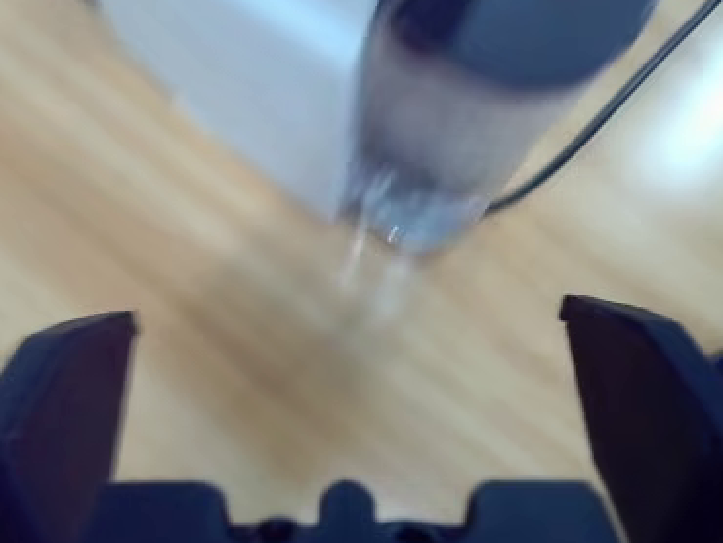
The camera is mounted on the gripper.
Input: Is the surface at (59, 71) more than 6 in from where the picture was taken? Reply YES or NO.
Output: YES
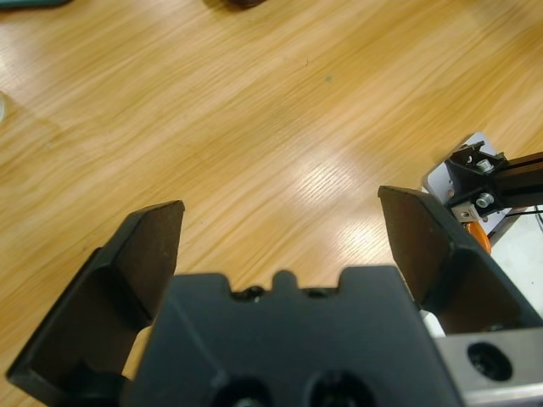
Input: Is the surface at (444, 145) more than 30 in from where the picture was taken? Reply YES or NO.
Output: NO
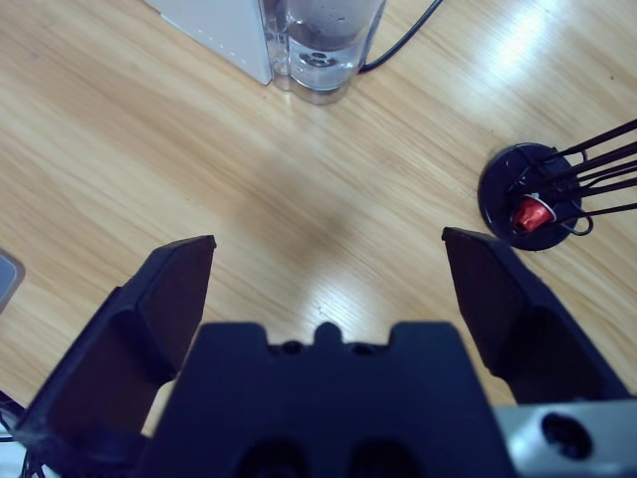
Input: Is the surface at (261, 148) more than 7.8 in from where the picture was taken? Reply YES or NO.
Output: YES
